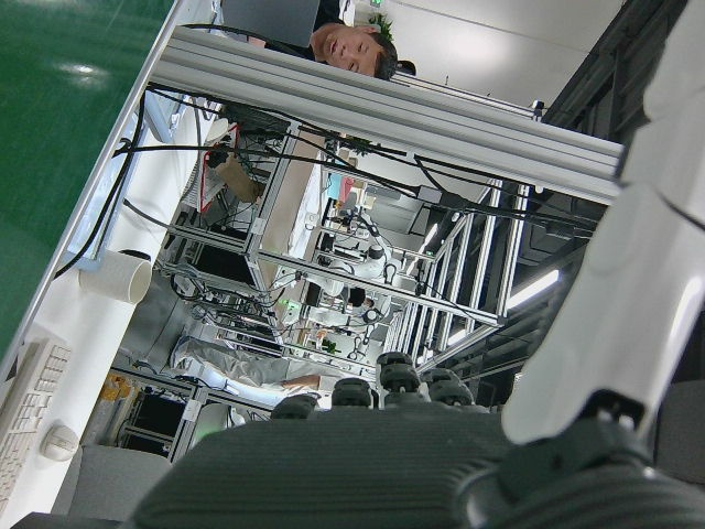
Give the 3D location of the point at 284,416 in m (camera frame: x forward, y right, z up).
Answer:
(0.223, -0.030, -0.065)

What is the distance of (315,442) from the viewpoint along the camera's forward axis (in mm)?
168

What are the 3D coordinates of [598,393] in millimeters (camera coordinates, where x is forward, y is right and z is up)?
(144, 69, -36)

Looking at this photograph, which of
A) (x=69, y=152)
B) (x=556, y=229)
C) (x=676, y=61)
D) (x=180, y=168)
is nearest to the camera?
(x=676, y=61)

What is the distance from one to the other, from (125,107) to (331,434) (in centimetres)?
30.3

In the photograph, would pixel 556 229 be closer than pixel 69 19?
No

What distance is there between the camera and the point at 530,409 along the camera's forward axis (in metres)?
0.158

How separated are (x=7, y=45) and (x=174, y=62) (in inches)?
12.85

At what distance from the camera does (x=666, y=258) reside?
5.62 inches

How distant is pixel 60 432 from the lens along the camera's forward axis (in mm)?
940

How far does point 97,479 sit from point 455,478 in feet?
4.863

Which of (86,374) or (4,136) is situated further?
(86,374)

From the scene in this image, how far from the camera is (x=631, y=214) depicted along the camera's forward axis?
0.151 metres

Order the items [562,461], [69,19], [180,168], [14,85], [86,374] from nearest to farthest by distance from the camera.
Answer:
[562,461] < [14,85] < [69,19] < [86,374] < [180,168]

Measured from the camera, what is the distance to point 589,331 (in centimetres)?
14.9

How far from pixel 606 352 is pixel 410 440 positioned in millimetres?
67

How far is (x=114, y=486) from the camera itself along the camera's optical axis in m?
1.356

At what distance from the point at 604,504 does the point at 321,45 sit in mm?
1559

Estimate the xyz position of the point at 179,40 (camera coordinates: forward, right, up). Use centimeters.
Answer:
(54.5, -18.7, 24.4)

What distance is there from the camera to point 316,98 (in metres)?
0.541

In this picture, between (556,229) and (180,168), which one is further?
(180,168)

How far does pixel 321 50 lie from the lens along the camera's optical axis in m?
1.504

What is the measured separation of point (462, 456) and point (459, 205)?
0.430 metres
